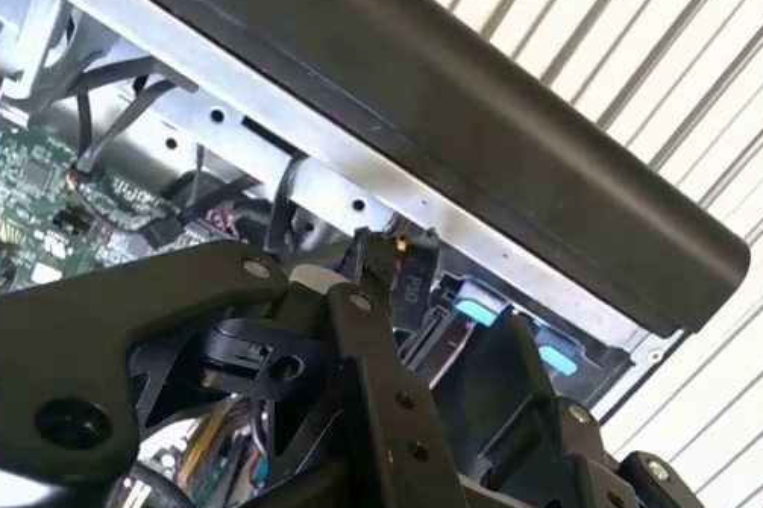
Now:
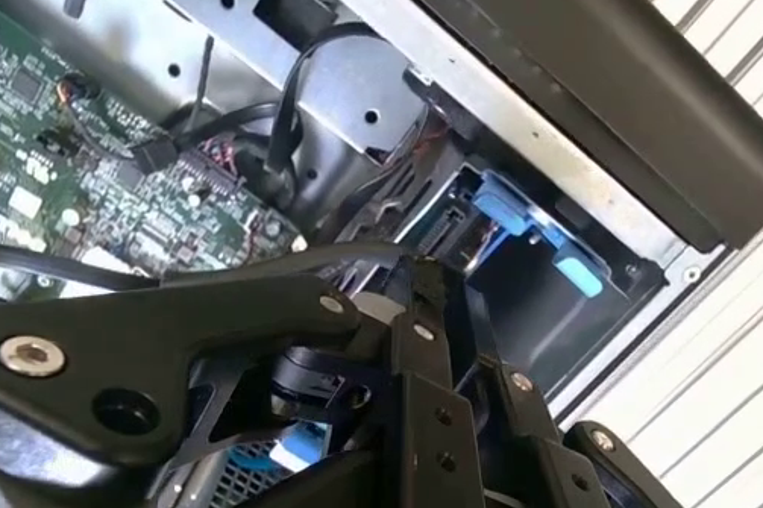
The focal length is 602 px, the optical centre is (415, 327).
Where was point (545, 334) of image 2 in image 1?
hidden
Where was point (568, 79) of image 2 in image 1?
[528, 209]
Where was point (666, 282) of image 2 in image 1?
[633, 363]
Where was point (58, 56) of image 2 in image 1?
[63, 144]
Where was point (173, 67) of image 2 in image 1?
[170, 141]
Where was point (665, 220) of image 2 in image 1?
[626, 313]
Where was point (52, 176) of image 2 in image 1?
[68, 251]
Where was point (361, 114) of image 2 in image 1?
[349, 203]
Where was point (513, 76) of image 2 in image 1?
[479, 210]
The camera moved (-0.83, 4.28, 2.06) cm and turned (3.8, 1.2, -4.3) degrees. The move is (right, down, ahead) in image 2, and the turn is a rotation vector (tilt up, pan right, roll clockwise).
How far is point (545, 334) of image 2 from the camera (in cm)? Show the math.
In image 1: hidden, so can't triangulate
Estimated depth ≈ 22.9 cm
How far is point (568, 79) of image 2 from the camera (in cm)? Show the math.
In image 1: (528, 209)
Lens distortion: small
Corrected for the turn = (528, 209) rotated by (-3.8, -1.2, 4.3) degrees = (521, 258)
Shift in y = 258 − 79 = 179 px
Pixels from centre = 258 − 327 = -69 px
Depth = (focal length × move down − pixels from centre × move ahead) / shift = (602 × 4.28 − (-69) × 2.06) / 179 = (2576.56 − (-142.14)) / 179 = 2718.7 / 179 = 15.2 cm
